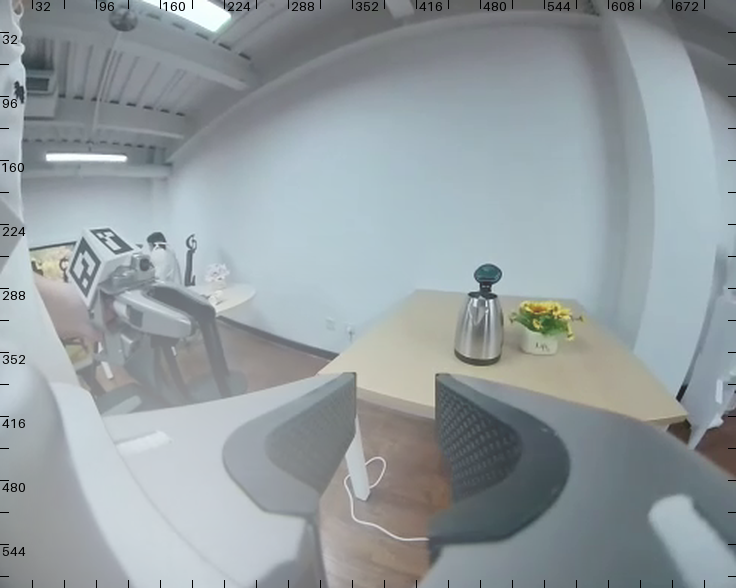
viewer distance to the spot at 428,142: 1.2m
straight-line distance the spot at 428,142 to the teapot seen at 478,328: 1.2m
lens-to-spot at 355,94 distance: 1.3m
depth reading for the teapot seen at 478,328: 0.6m
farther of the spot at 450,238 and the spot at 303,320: the spot at 303,320
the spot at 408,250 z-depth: 1.4m
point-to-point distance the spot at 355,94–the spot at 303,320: 2.0m
